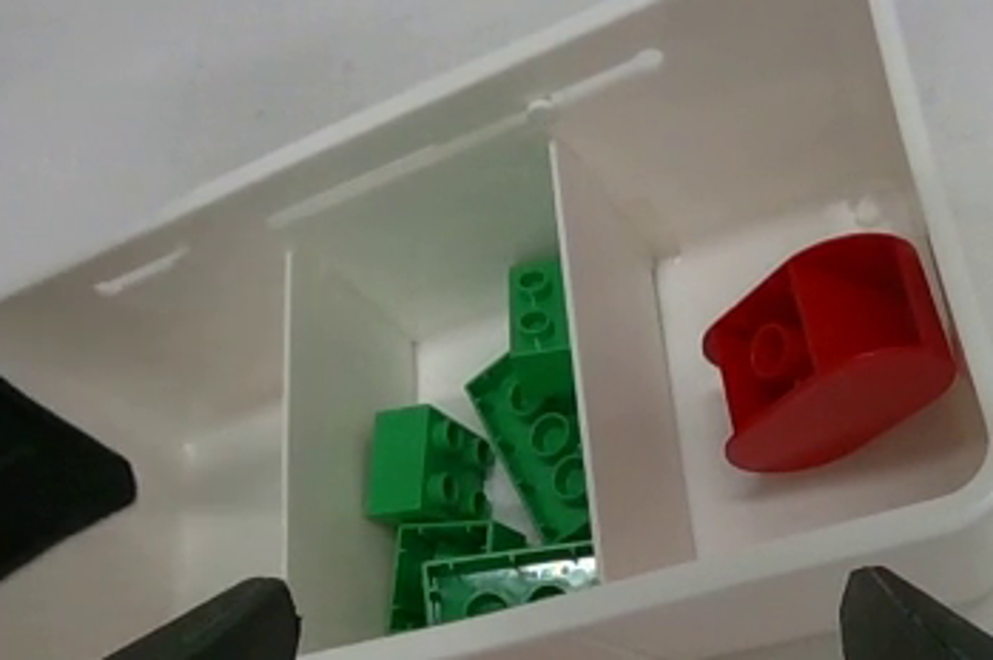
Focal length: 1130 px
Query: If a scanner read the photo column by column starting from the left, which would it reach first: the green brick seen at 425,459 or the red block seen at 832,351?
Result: The green brick
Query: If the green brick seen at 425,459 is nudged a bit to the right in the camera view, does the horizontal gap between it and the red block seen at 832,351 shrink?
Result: Yes
